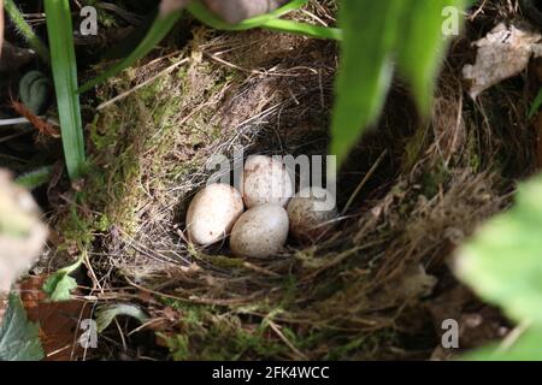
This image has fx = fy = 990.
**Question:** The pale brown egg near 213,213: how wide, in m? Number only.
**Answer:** 0.014

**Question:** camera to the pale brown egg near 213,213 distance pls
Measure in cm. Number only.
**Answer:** 29.7

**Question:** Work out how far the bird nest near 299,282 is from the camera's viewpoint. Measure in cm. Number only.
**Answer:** 26.3

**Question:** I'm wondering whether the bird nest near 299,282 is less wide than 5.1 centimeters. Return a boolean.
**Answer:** false

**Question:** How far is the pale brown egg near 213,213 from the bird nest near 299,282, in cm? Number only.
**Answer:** 4.5

